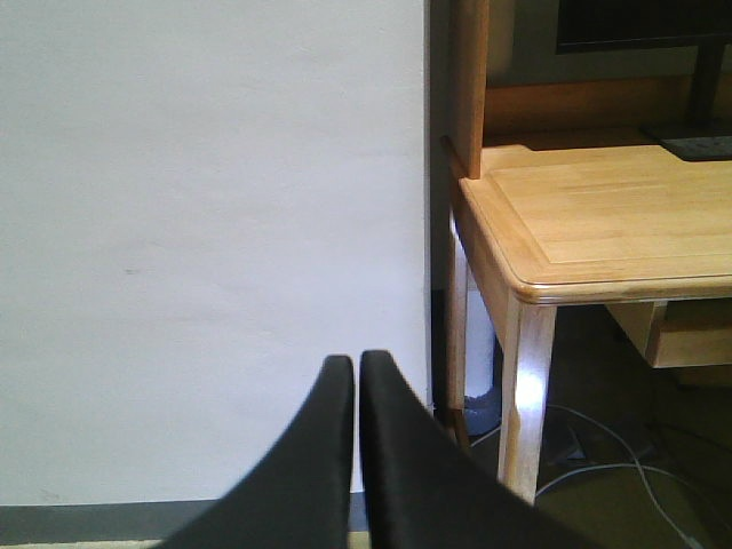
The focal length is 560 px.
> Between the surface at (684, 386) and the surface at (21, 104), what's closest to the camera? Answer in JSON.
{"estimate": "surface at (21, 104)"}
> In this photo, does the surface at (93, 236) lie less than 180 cm from the point the shot was taken from? Answer in JSON.
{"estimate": true}
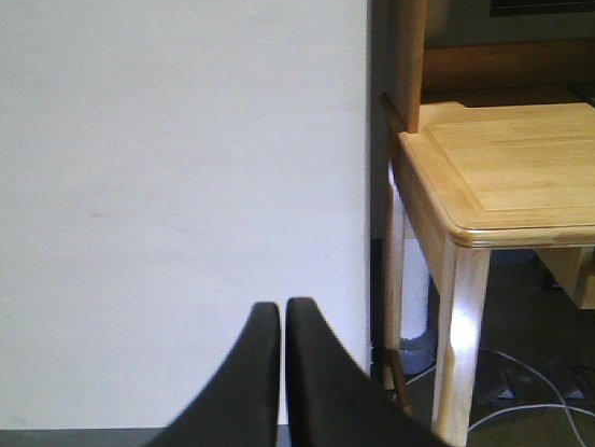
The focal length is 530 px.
> Between the surface at (414, 53) and the surface at (211, 329), what's closest to the camera? Answer in JSON.
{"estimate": "surface at (414, 53)"}
> In this photo, does the surface at (534, 307) lie less than 280 cm from the point the shot was taken from? Answer in JSON.
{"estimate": true}
